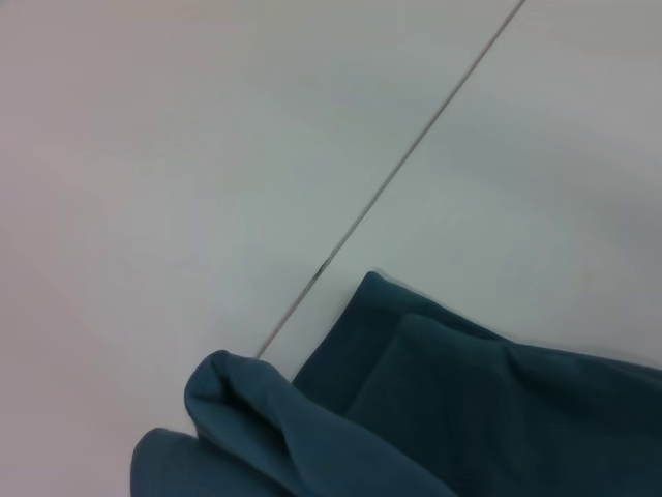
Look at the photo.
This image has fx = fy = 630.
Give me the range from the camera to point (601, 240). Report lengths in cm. Depth: 36.1 cm.
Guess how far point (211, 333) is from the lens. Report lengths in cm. Estimated at 41.4 cm.
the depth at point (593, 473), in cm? That's 30.3 cm.
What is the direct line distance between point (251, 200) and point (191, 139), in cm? About 9.6 cm apart.
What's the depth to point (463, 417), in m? About 0.335 m from the camera.
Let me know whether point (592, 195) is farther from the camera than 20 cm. yep
